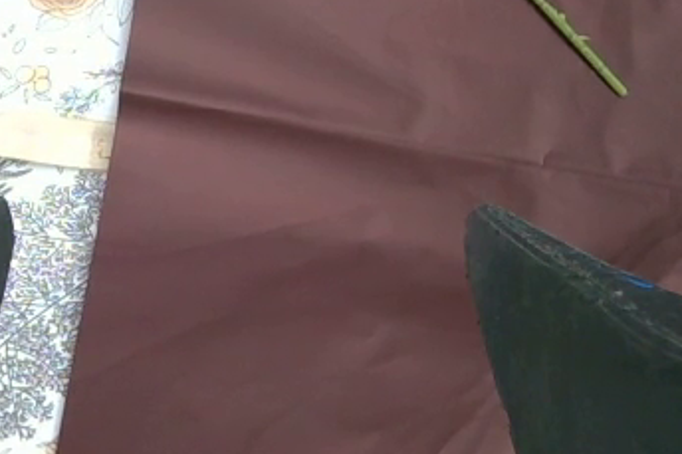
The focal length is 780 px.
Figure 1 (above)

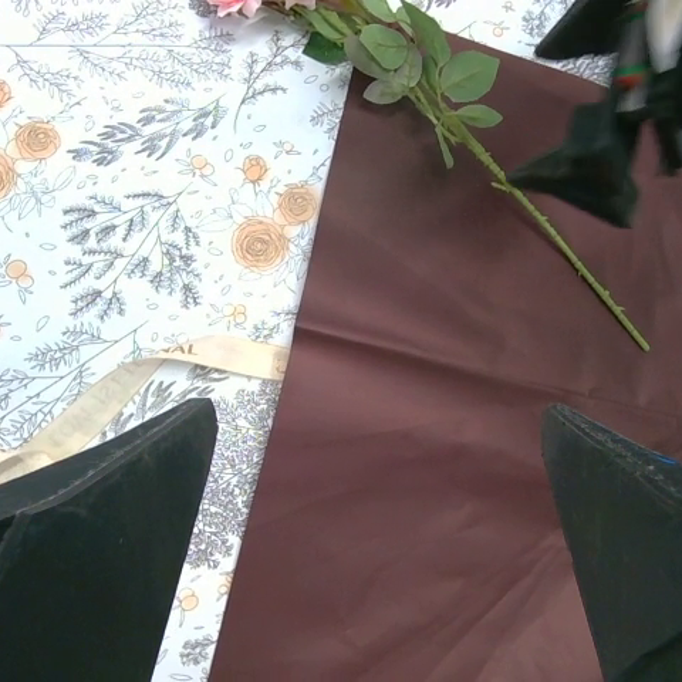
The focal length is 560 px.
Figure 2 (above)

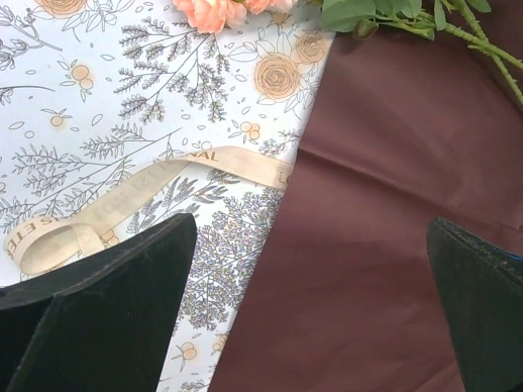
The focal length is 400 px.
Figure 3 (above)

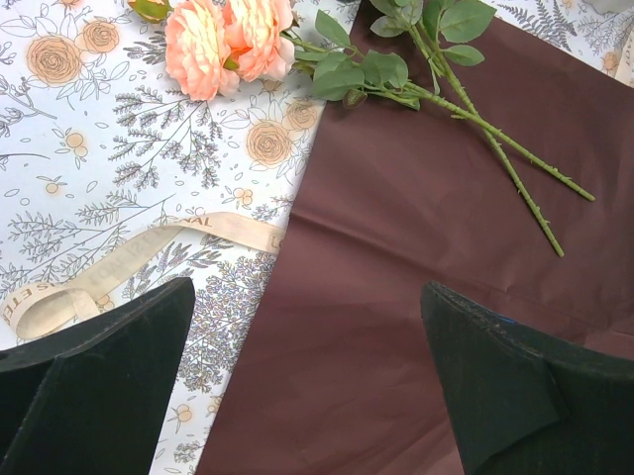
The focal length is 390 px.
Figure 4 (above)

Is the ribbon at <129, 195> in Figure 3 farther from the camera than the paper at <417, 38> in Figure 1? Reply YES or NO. NO.
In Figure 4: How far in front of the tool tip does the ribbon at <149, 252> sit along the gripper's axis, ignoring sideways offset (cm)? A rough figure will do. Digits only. 12
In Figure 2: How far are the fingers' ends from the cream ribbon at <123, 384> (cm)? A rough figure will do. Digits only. 28
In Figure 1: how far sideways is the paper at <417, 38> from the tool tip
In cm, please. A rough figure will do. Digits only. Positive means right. +9
